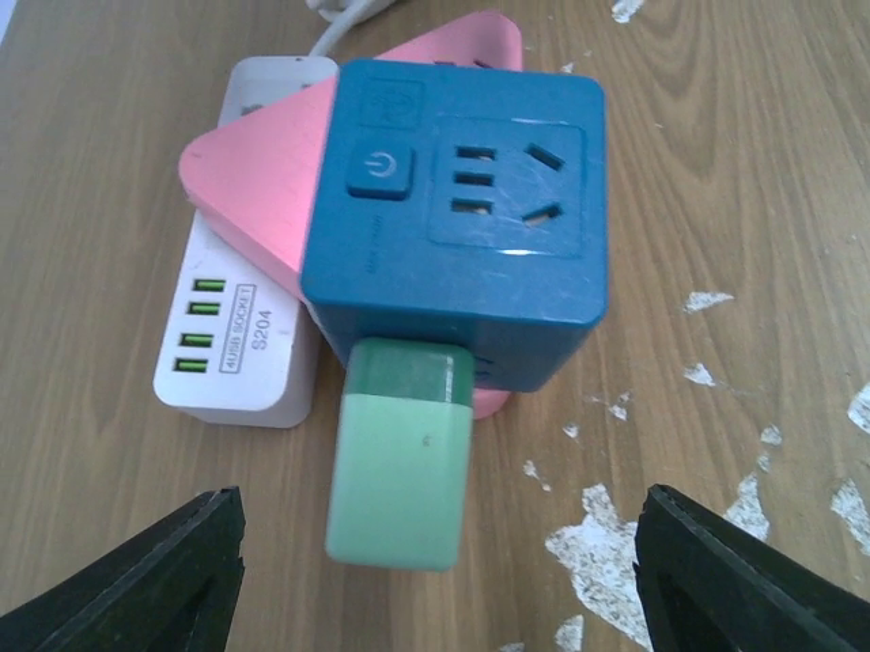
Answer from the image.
What is the vector from the point where the gripper's fingertips close together to the green plug? Camera axes: x right, y down, z forward. Unit: centimetres.
(-0.7, -0.2, 0.6)

